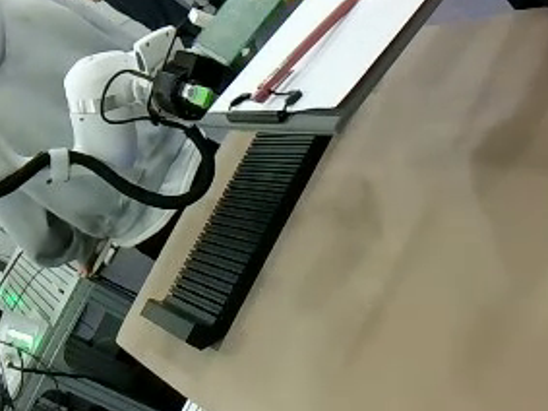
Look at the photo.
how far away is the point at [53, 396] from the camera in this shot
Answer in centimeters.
219.3 cm
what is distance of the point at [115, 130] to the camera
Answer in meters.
0.983 m
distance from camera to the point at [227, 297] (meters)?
0.919 m
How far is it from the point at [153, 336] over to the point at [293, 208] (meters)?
0.319 m
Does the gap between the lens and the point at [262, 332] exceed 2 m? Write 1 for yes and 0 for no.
0
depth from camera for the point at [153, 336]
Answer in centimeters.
107.5 cm
